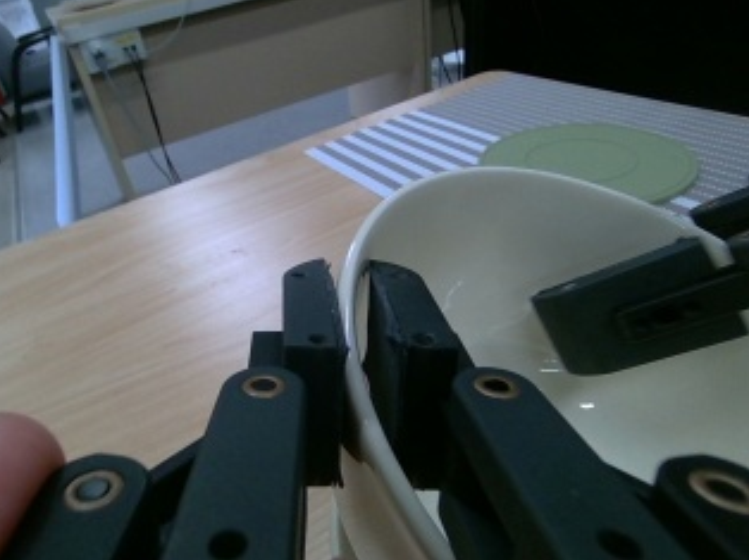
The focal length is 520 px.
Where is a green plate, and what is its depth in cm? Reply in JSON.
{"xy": [623, 158], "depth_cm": 42.2}
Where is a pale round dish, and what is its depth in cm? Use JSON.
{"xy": [502, 232], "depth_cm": 14.3}
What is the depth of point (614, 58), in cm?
117.3
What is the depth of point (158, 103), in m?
1.543
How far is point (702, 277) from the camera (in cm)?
10.0
